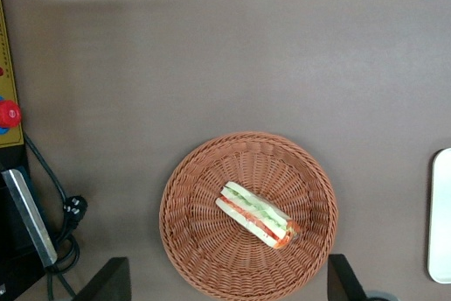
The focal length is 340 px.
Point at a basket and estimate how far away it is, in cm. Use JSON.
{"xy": [248, 269], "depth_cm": 60.9}
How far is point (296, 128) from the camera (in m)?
0.61
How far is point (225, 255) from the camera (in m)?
0.60
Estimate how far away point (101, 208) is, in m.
0.59
